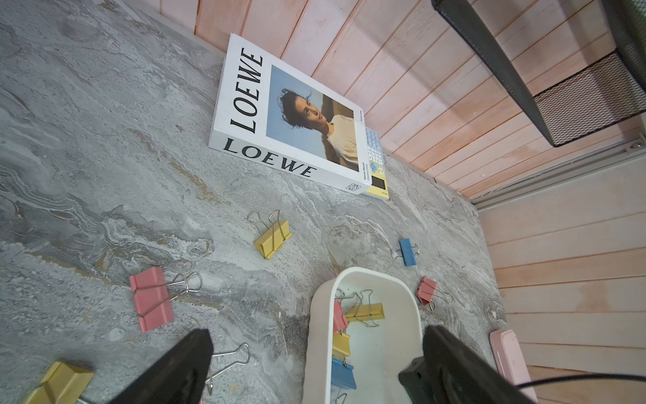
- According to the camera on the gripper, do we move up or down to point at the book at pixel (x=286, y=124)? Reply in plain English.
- Needs to go up.
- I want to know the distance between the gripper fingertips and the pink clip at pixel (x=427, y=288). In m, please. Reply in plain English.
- About 0.416 metres.
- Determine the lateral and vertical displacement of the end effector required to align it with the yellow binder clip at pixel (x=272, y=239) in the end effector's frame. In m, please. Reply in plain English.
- Move the gripper 0.058 metres to the left and 0.080 metres down.
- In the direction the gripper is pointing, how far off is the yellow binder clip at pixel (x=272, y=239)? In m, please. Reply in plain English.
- 0.182 metres forward.
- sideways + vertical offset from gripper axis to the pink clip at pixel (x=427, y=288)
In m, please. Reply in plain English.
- To line the gripper up with the pink clip at pixel (x=427, y=288) in its own frame, it should move 0.214 metres to the right and 0.242 metres down.
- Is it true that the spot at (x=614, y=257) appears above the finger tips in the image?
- Yes.
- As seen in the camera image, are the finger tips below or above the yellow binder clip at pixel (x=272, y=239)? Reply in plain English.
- In the camera image, the finger tips are below the yellow binder clip at pixel (x=272, y=239).
